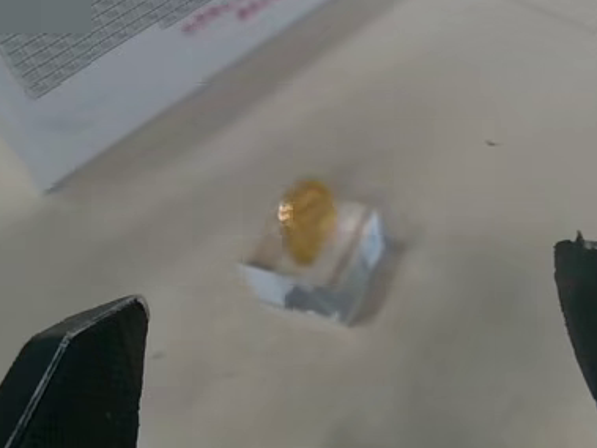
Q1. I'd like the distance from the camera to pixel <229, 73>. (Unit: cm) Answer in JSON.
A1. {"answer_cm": 25.9}

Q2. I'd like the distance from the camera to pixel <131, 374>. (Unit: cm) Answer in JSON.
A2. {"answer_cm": 9.3}

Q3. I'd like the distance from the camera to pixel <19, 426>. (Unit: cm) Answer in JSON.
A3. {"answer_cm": 6.2}

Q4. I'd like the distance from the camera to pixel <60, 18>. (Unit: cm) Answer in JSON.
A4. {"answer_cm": 19.5}

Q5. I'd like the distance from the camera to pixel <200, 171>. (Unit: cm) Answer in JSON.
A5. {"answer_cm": 22.8}

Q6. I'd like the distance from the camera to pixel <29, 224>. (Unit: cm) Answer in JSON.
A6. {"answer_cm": 21.9}

